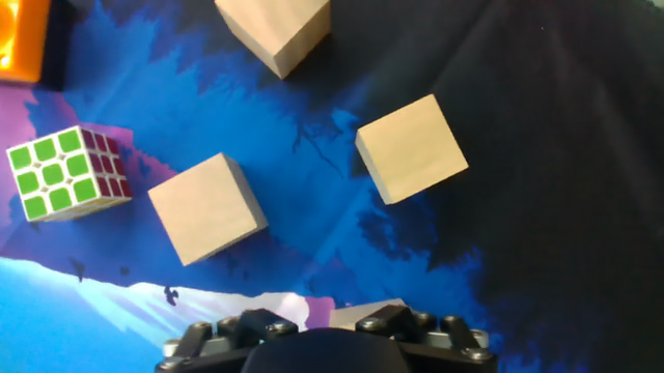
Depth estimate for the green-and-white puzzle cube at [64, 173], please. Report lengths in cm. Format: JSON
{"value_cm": 33.0}

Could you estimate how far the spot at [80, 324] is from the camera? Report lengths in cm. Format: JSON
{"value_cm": 37.8}

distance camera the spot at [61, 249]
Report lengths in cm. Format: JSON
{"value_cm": 38.1}

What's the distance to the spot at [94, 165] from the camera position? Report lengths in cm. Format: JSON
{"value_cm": 33.8}

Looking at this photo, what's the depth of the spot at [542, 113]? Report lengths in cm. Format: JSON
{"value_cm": 39.1}

